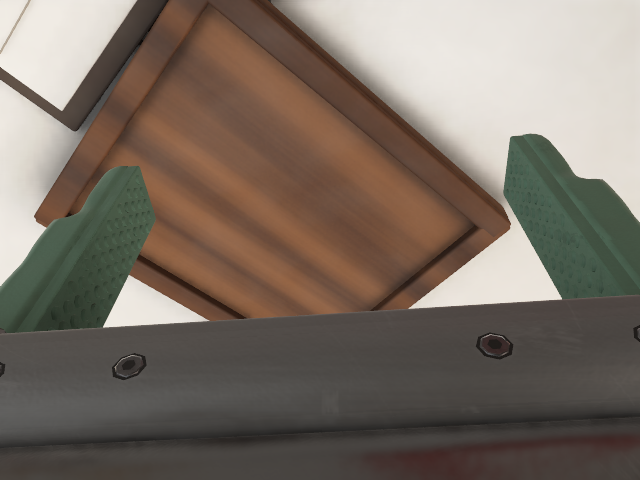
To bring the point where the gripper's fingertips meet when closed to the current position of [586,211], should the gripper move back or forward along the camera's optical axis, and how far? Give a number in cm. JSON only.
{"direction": "back", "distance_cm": 4.6}

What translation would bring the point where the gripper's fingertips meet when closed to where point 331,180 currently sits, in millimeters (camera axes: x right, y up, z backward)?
(6, 18, -165)

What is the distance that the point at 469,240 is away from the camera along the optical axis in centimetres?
34.3

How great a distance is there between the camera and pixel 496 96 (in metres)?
0.32

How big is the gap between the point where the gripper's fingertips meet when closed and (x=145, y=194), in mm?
56

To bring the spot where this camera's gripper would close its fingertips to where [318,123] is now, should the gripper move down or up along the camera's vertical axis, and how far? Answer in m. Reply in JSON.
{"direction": "up", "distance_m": 0.049}

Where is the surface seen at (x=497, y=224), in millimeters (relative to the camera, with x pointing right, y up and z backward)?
(114, 10, -335)

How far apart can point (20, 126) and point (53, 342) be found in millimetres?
305

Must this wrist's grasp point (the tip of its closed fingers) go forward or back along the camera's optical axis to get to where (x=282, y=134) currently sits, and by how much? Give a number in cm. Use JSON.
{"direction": "forward", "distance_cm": 14.8}

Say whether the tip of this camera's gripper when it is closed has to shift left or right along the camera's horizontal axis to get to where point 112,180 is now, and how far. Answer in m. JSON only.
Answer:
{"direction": "left", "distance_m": 0.061}

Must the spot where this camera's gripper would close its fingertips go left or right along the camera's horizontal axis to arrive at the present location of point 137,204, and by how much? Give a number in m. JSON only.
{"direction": "left", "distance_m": 0.056}

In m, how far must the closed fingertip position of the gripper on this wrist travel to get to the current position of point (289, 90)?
0.15

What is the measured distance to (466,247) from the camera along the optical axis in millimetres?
346

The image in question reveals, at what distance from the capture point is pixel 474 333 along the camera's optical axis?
0.239 feet

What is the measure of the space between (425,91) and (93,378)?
281 mm

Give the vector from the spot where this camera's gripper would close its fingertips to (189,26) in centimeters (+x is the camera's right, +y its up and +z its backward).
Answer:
(-6.8, 9.1, -10.6)

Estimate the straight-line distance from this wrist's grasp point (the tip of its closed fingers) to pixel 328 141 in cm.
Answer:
15.5

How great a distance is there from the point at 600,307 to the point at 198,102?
0.27 m

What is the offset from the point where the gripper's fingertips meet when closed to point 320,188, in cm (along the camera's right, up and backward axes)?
(-0.1, 1.4, -16.9)

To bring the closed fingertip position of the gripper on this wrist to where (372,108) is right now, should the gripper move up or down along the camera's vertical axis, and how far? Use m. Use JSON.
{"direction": "up", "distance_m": 0.055}
